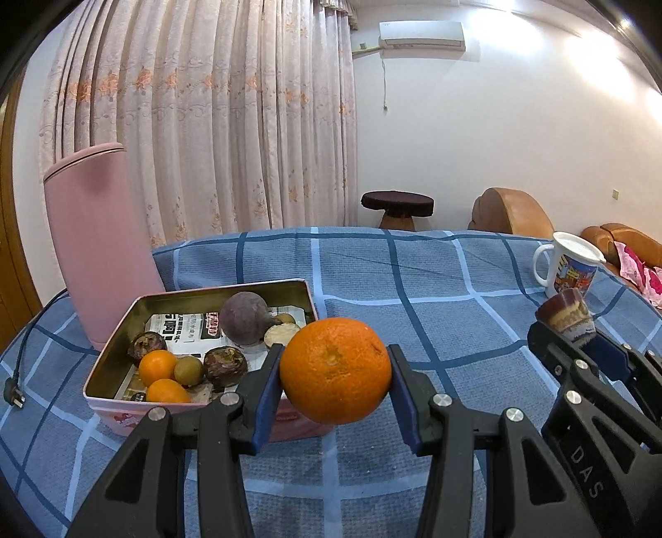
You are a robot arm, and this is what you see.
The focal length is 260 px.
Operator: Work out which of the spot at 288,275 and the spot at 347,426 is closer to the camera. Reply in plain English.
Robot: The spot at 347,426 is nearer the lens.
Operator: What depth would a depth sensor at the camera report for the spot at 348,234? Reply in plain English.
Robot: 35.2 centimeters or so.
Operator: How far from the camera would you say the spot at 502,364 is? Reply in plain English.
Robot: 19.9 centimeters or so.
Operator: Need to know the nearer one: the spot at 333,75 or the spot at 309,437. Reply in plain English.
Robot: The spot at 309,437 is the nearer one.
